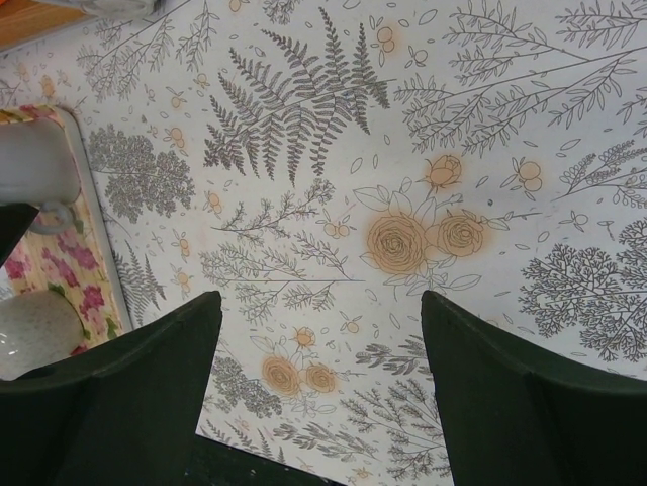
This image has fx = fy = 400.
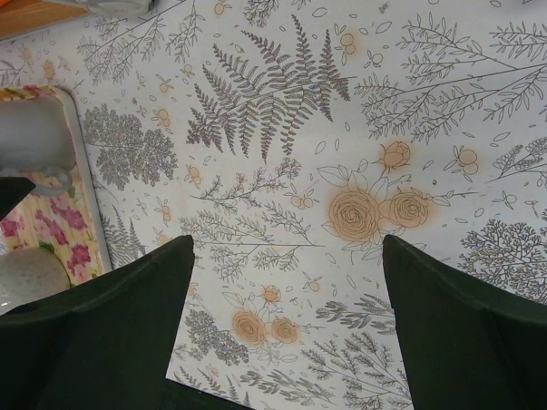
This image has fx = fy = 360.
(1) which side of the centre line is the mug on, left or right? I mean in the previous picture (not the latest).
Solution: left
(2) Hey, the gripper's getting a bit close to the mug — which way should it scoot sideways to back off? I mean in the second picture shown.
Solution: right
